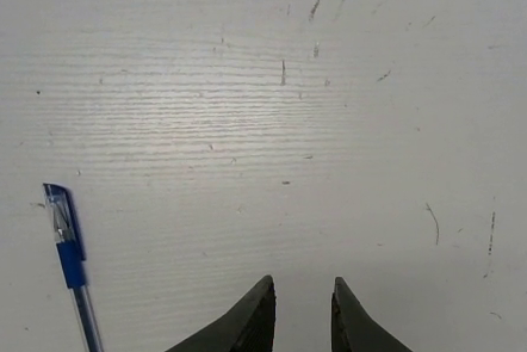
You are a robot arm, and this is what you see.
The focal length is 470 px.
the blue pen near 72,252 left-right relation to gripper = Left.
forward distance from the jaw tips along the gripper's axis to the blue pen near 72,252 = 9 cm.
